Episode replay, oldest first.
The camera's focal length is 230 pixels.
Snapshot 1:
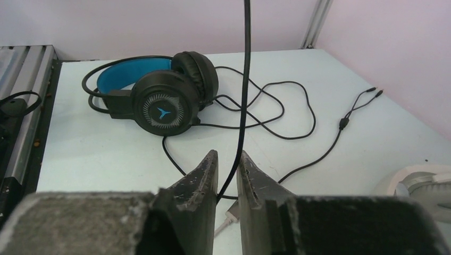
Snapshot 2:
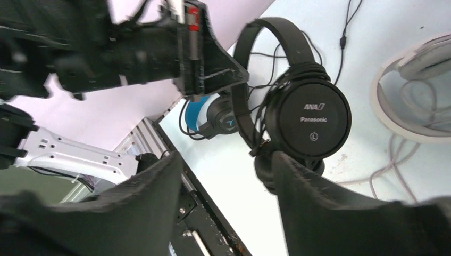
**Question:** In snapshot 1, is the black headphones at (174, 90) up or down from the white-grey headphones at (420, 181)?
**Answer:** up

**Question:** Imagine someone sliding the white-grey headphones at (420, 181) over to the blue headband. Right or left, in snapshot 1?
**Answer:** left

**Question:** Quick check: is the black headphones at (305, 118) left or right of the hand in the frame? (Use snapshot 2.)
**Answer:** right

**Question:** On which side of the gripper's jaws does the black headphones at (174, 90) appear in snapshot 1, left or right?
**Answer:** left

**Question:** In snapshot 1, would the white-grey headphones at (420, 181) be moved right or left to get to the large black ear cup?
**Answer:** left

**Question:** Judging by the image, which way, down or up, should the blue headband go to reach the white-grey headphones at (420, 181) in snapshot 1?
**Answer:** down

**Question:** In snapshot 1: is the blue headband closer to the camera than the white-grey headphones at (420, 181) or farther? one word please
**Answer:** farther

